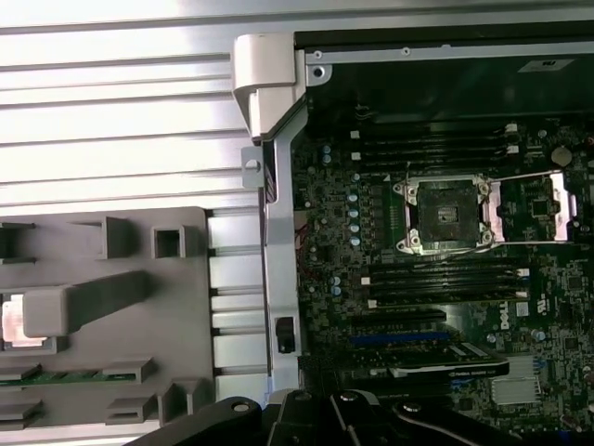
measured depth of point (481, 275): 34.9 centimeters.
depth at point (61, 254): 36.3 centimeters.
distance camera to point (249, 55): 20.5 centimeters.
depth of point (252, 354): 36.7 centimeters.
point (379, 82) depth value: 24.4 centimeters.
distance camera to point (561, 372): 35.1 centimeters.
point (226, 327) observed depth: 36.8 centimeters.
